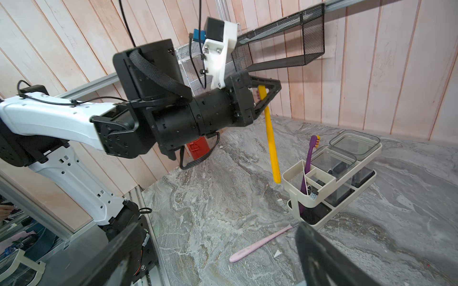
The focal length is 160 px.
Distance from the end of the fingers to the purple toothbrush located at (x=309, y=158), please.
1. 0.187 metres
2. 0.338 metres
3. 0.103 metres
2
Distance from the end of the fingers to the toothbrush holder located at (x=290, y=180), please.
1. 0.158 metres
2. 0.331 metres
2
